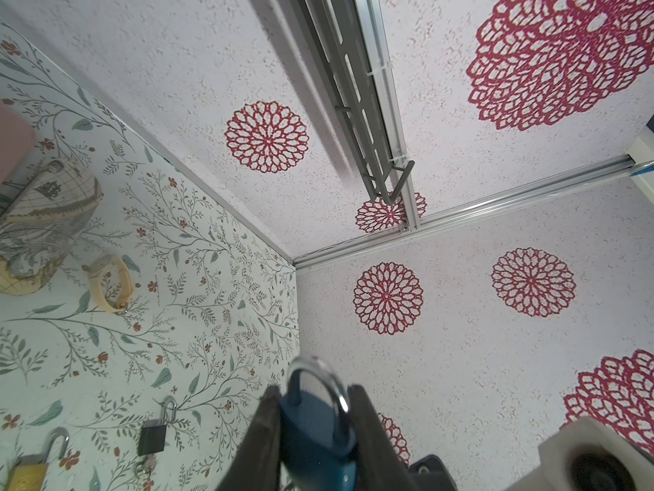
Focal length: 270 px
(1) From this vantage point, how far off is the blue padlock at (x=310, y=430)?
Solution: 0.071 m.
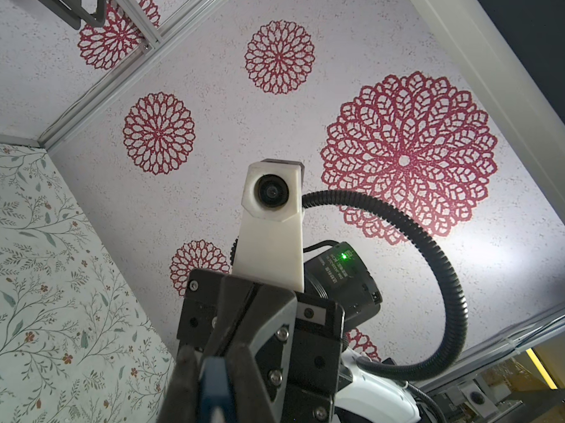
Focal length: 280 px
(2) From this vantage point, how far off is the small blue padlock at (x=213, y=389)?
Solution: 0.071 m.
